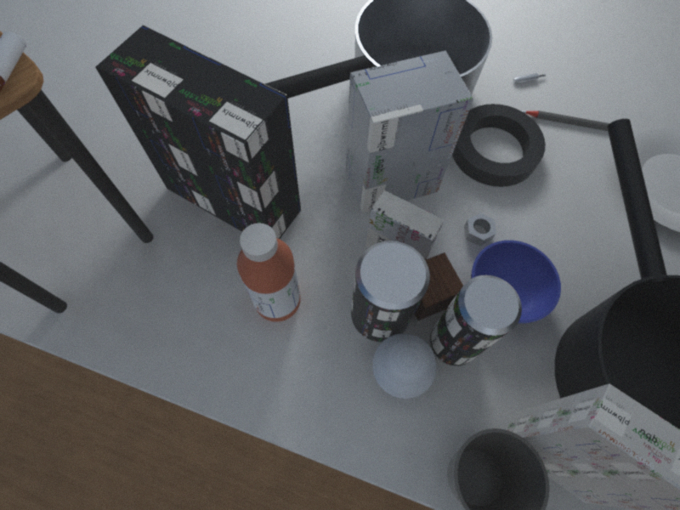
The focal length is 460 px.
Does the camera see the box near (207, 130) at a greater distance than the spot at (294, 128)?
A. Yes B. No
B. No
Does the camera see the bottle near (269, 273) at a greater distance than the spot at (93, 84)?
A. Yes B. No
B. No
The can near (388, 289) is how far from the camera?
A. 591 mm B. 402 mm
B. 402 mm
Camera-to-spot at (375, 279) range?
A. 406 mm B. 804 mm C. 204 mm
A. 406 mm
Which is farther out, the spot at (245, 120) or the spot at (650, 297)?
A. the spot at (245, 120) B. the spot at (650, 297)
B. the spot at (650, 297)
